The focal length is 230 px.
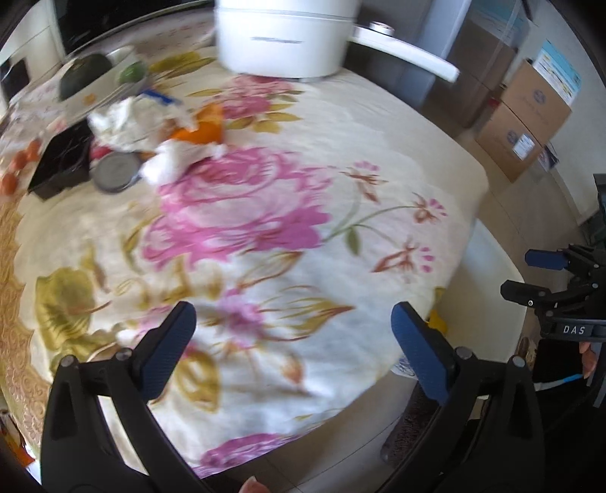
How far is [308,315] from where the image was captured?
0.510ft

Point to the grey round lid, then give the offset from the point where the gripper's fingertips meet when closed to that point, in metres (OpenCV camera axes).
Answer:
(116, 173), offset (-0.170, -0.098, 0.039)

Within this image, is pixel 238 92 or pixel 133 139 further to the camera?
pixel 238 92

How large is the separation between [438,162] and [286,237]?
0.23 meters

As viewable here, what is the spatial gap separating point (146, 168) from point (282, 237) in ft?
0.44

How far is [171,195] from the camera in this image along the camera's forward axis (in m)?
0.19

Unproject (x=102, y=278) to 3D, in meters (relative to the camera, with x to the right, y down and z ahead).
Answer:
(-0.165, 0.033, 0.150)

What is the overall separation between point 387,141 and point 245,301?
0.24 metres

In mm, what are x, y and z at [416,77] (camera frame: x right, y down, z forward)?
(259, -341, 352)

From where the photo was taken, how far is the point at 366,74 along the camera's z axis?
0.45m

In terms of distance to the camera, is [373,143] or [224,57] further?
[224,57]

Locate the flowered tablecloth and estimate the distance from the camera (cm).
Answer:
(322, 159), 22.4 cm

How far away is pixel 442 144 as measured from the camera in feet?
0.91

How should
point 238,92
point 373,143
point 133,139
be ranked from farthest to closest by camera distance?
point 238,92 > point 373,143 > point 133,139

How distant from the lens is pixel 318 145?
23.4 centimetres

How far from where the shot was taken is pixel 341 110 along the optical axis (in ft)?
0.90

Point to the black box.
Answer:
(64, 159)

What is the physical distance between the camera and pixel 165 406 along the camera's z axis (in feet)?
0.38

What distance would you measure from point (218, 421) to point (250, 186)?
0.19 metres

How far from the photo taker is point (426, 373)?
67 mm
